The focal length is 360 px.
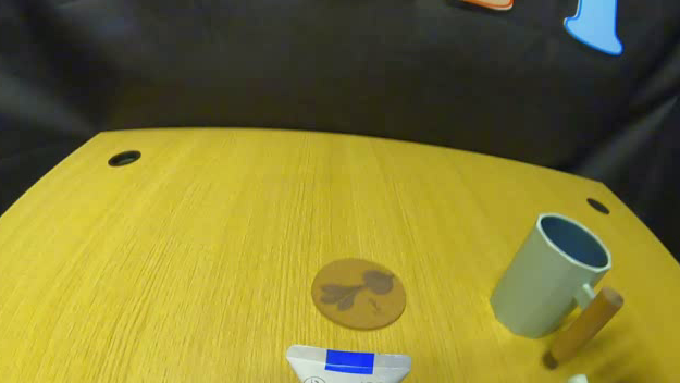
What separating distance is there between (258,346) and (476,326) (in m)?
0.184

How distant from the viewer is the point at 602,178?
626mm

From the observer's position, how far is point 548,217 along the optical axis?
0.848 ft

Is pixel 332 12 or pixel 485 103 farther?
pixel 485 103

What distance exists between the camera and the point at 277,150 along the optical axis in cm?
51.1

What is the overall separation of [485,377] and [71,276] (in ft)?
1.355

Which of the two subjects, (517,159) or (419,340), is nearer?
(419,340)

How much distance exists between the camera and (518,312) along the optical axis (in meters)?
0.248

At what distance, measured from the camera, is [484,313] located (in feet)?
0.902

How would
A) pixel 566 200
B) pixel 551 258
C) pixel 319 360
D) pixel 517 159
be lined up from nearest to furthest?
pixel 319 360 < pixel 551 258 < pixel 566 200 < pixel 517 159

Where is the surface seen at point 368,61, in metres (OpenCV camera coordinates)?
(0.041, -0.228, 0.499)

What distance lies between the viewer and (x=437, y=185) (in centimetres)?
47.7

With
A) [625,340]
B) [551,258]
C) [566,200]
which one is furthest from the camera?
[566,200]

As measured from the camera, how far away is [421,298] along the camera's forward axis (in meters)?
0.287

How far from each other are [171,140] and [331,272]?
400mm

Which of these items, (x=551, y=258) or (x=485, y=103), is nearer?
(x=551, y=258)

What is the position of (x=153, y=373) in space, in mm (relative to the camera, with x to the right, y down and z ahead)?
(-144, 145, 200)

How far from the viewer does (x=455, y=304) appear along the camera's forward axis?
284 millimetres

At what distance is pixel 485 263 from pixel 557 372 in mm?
151

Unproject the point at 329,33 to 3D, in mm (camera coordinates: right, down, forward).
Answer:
(-16, -269, 467)

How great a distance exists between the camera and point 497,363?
225 millimetres

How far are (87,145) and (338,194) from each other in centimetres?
48.6

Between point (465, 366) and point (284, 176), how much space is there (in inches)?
13.05
